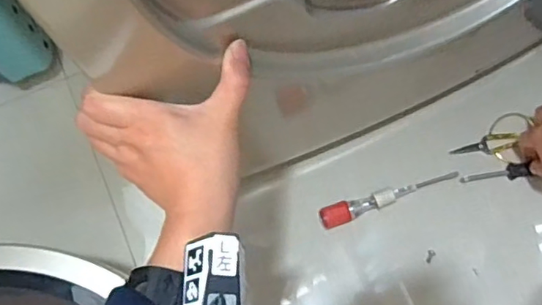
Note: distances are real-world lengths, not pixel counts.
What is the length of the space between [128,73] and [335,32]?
0.186 metres

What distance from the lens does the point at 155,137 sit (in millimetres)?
385

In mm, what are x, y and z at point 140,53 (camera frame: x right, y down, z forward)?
(-85, -65, 376)

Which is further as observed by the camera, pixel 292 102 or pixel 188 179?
pixel 292 102

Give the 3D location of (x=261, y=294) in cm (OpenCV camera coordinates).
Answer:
(-1.1, 16.6, 65.3)

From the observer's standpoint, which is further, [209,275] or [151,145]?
[151,145]

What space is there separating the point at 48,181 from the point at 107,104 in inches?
13.80

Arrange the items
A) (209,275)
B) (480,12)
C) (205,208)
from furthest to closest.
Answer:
(480,12) > (205,208) > (209,275)

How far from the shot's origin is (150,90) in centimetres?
39.1

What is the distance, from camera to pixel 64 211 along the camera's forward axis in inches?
27.12

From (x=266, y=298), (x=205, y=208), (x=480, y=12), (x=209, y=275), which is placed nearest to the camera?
(x=209, y=275)

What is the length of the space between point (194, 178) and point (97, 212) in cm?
35.7

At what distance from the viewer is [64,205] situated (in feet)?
2.267

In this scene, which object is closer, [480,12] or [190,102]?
[190,102]

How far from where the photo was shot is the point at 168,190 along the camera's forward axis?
14.99 inches

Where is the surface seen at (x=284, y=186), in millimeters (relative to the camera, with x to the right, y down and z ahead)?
(17, 42, 686)

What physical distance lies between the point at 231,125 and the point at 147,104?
0.059 meters

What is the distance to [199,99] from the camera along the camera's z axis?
0.392 meters

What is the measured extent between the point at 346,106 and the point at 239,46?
326 mm

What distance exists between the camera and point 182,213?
364mm

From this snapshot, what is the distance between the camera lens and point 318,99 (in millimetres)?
693

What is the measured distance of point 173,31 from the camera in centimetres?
34.9

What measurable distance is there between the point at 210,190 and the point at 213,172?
0.48 inches
